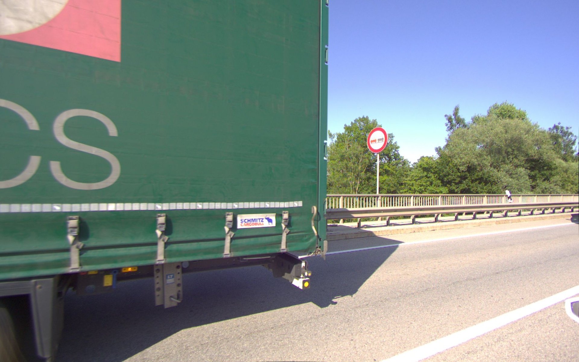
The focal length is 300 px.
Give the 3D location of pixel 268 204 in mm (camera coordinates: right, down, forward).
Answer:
(-224, 202, 2870)

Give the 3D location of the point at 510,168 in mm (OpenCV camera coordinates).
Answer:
(28149, -1857, 38284)

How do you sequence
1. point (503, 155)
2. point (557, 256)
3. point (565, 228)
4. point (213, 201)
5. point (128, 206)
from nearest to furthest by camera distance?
point (128, 206), point (213, 201), point (557, 256), point (565, 228), point (503, 155)

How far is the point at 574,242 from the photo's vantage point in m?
7.89

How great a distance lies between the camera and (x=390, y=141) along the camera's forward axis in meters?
64.7

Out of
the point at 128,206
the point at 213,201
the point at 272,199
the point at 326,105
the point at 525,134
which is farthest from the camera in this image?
the point at 525,134

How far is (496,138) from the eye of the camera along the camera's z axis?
3637cm

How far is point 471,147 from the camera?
3866 cm

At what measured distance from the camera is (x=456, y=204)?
38.7 feet

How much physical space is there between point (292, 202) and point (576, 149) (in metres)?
71.0

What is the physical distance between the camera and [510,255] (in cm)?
642

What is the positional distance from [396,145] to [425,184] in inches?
983

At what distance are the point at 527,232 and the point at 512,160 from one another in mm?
35240

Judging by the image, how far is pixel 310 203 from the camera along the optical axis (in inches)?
123

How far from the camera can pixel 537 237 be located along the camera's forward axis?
342 inches

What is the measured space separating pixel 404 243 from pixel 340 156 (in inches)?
203

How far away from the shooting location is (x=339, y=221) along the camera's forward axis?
3240mm

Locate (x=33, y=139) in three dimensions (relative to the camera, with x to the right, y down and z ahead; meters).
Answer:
(-1.72, -0.28, 1.98)

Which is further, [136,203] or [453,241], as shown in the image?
[453,241]

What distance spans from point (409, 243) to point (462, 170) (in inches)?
1511

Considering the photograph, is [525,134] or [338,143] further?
[525,134]

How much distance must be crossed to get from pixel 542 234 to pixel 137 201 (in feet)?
38.0

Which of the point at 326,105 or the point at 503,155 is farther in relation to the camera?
the point at 503,155
